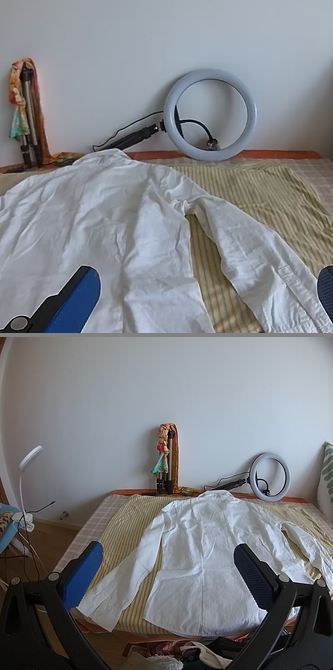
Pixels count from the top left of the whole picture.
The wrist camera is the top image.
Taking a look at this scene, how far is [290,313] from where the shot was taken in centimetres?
25.7

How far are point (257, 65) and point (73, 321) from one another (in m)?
0.727

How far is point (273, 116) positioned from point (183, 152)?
0.293 metres

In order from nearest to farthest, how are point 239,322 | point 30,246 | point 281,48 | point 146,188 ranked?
point 239,322
point 30,246
point 146,188
point 281,48

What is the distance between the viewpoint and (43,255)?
0.397m

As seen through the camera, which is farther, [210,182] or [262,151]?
[262,151]

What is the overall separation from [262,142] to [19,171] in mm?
766

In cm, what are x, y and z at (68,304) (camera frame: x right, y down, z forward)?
(-3.8, 4.8, 8.1)

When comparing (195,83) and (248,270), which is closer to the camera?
(248,270)

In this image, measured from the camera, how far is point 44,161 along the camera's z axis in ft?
2.465

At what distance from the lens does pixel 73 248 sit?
40.6cm

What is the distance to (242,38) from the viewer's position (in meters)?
0.628

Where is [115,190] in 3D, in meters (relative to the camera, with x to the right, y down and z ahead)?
(-0.114, 0.051, 0.568)

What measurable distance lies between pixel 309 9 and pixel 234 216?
63.1 centimetres

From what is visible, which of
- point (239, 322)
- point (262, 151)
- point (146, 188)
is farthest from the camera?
point (262, 151)

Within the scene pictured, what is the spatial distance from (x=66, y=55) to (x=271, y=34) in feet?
1.866

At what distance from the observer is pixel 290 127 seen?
0.730 meters

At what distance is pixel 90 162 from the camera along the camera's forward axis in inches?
27.36

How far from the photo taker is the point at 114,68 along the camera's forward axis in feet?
2.228

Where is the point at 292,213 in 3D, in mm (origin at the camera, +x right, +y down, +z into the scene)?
(239, 89, 448)

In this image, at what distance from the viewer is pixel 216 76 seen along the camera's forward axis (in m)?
0.652

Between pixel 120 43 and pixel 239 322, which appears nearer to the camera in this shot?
pixel 239 322

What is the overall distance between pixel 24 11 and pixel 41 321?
835mm
